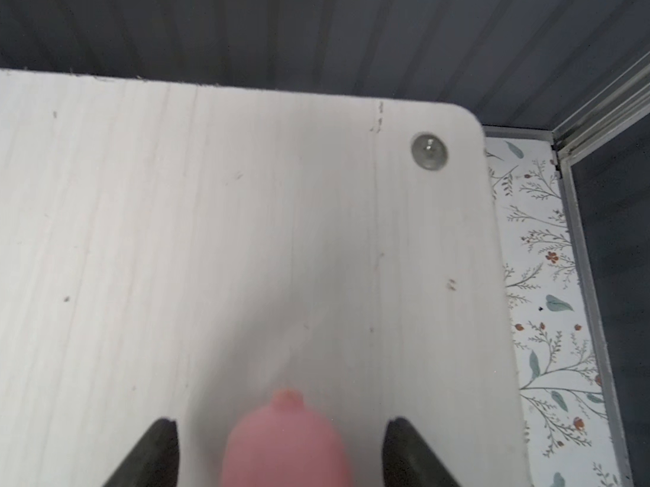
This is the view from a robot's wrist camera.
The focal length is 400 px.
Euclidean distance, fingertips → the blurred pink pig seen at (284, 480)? 0.6 inches
